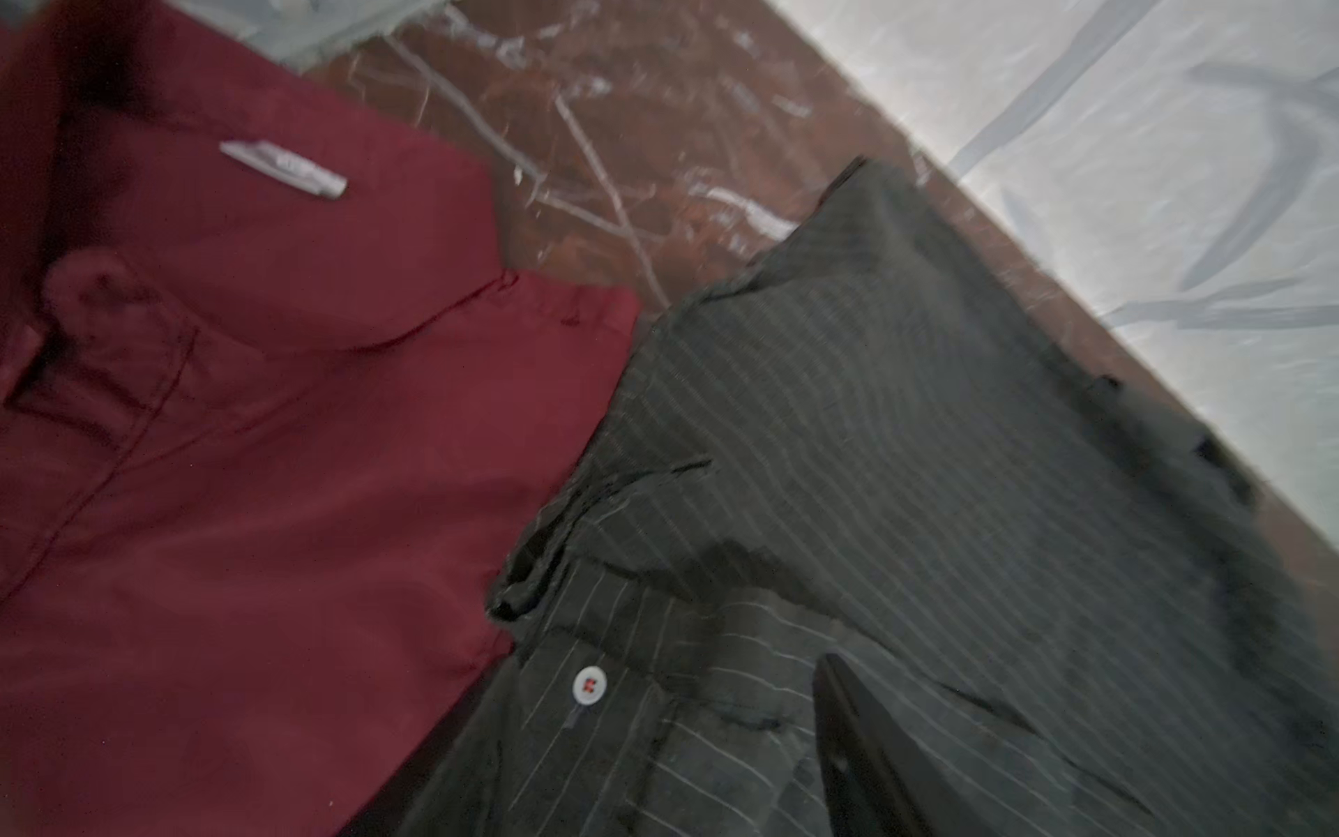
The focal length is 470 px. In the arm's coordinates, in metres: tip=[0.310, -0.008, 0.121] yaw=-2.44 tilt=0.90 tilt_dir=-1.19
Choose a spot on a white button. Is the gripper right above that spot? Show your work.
White button: pixel (588, 684)
Going straight down, the gripper lands at: (575, 657)
Offset right in the picture ≈ 0.006 m
Offset up in the picture ≈ -0.008 m
Picture right, in the arm's axes = (cos(yaw), sin(yaw)) = (cos(-2.44), sin(-2.44)) = (-0.764, -0.645)
Picture up, in the arm's axes = (-sin(yaw), cos(yaw)) = (0.645, -0.764)
Move = offset right × picture right + offset up × picture up = 0.006 × (-0.764, -0.645) + (-0.008) × (0.645, -0.764) = (-0.010, 0.002) m
Target = tip + move = (0.310, -0.008) + (-0.010, 0.002) = (0.300, -0.006) m
Length of the move = √((-0.010)² + 0.002²) = 0.010 m
Lined up (within 0.02 m)? 0.010 < 0.02, so yes
